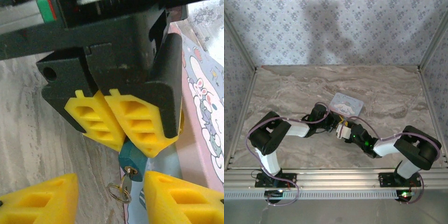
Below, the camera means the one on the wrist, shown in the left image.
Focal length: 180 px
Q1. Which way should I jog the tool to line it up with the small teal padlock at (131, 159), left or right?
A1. Right, no doubt.

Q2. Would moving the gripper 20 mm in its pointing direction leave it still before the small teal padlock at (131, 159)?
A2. no

